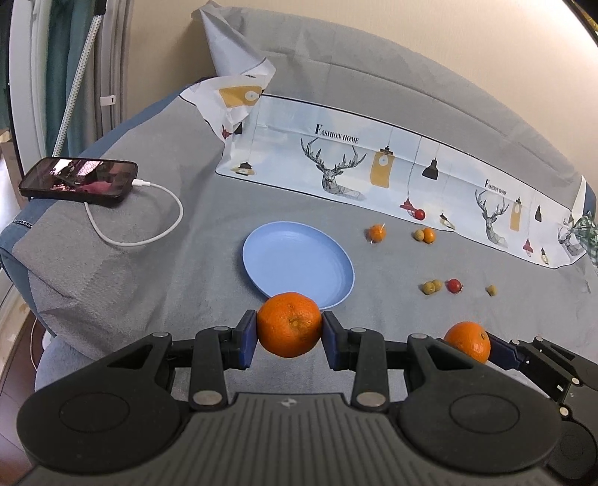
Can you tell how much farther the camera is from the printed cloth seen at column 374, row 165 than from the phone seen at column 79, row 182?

0.508 m

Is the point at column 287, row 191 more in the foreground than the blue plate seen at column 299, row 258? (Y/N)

N

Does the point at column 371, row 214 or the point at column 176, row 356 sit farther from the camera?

the point at column 371, row 214

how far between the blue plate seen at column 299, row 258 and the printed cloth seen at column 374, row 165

0.428 m

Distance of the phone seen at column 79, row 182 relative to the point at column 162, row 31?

0.787 m

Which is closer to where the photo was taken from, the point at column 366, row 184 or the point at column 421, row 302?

the point at column 421, row 302

